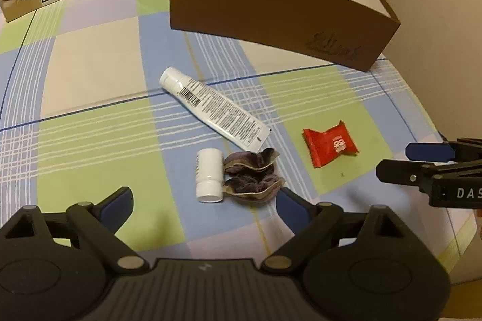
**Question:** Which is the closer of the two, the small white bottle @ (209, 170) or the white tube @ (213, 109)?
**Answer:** The small white bottle

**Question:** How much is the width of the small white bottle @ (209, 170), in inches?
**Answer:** 1.0 inches

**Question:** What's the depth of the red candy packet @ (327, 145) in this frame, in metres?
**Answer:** 0.262 metres

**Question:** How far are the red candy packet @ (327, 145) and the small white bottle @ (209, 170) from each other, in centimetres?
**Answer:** 13.9 centimetres

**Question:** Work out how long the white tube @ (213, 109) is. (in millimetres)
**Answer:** 139 millimetres

